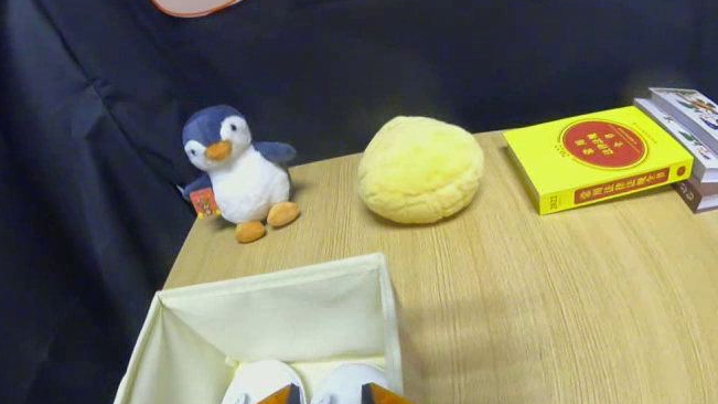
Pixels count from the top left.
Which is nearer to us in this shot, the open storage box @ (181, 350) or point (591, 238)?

the open storage box @ (181, 350)

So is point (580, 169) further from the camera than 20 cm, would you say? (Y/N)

Y

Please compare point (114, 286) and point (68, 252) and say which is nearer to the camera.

point (68, 252)

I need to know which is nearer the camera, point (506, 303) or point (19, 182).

point (506, 303)

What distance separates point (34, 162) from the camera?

58 cm

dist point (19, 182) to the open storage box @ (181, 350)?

70 cm

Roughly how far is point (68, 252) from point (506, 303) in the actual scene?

92 cm

